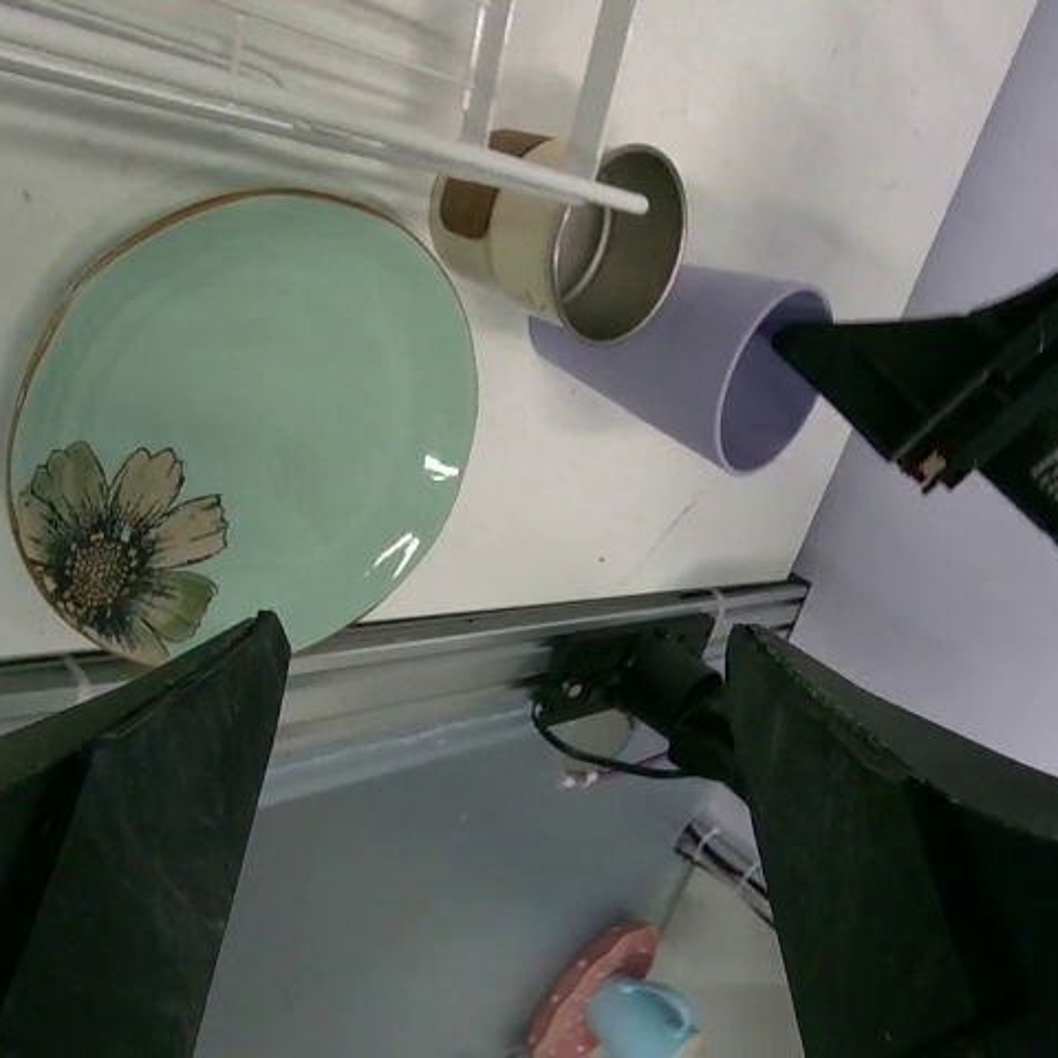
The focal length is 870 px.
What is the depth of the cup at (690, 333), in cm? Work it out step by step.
True size: about 7.3 cm
Edges: (640, 415), (730, 271)
Size in pixels = sqrt((730 - 640)^2 + (415 - 271)^2) = 170 px
Distance from the camera = focal length * true size / size in pixels = 870 * 7.3 / 170 = 37.4 cm
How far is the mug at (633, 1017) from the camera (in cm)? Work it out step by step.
True size: about 11.3 cm
Edges: (587, 1017), (693, 1017)
Size in pixels = 693 - 587 = 106 px
Distance from the camera = focal length * true size / size in pixels = 870 * 11.3 / 106 = 92.7 cm
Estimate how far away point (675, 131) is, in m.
0.452
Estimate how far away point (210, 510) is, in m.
0.345
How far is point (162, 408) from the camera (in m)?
0.312
